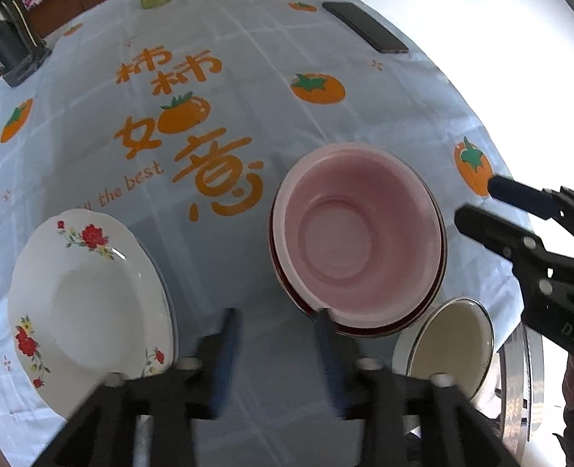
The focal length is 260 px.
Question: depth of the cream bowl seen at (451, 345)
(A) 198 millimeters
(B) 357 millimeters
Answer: A

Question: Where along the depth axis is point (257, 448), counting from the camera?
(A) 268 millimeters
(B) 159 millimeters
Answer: B

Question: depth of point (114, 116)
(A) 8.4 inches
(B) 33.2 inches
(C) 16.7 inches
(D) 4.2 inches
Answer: A

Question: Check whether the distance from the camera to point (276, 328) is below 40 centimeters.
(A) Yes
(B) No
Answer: A

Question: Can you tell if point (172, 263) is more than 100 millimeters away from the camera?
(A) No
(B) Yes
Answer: B

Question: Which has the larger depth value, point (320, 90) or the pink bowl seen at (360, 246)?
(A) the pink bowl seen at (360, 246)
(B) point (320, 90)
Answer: B

